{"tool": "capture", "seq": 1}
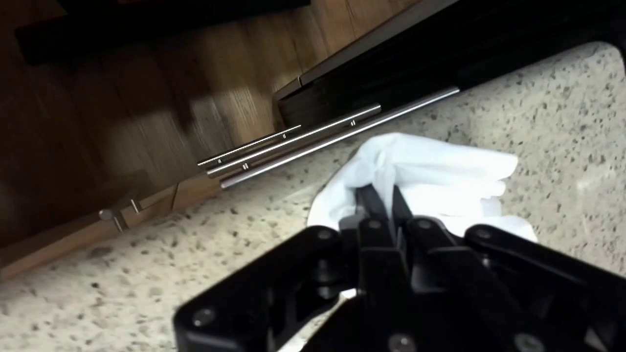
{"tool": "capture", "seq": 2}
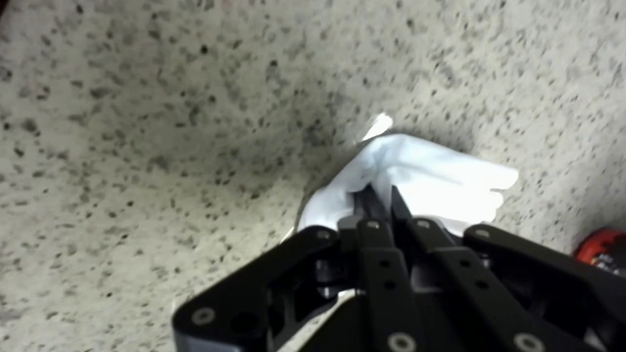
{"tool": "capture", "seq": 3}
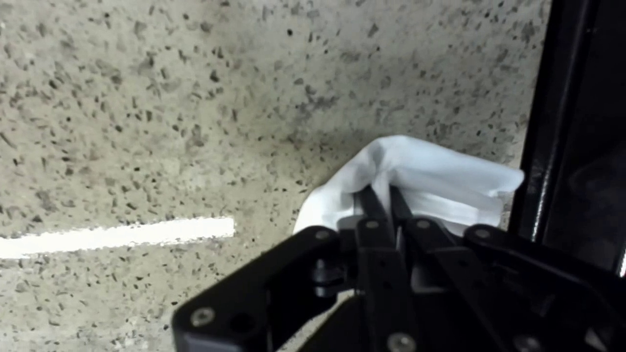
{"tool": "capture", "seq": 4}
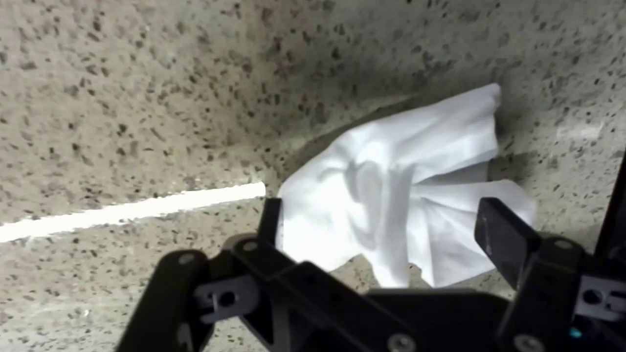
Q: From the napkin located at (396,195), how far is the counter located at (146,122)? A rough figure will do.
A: 112 millimetres
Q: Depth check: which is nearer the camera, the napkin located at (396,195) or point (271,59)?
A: point (271,59)
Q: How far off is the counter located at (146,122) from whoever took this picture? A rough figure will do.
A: 147 millimetres
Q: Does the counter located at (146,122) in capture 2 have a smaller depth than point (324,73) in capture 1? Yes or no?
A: yes
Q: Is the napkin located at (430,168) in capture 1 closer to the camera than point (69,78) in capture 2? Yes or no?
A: no
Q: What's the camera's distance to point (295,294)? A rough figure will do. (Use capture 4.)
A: 87 millimetres
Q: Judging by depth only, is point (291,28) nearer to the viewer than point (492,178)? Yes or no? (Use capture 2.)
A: yes
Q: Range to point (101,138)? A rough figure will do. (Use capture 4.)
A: 147 millimetres
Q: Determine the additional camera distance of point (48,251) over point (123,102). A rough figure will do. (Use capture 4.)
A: 26 millimetres
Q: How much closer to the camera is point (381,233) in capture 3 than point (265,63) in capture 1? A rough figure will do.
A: 876 millimetres
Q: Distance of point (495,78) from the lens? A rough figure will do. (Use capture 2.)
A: 176 millimetres
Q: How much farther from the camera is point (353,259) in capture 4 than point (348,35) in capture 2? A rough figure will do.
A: 49 millimetres
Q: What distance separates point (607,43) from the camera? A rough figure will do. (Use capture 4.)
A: 159 millimetres
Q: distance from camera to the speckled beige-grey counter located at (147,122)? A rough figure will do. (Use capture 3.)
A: 143 millimetres
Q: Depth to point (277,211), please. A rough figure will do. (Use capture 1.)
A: 160 millimetres
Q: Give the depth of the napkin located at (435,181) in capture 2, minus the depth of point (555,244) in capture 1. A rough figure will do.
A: -52 millimetres
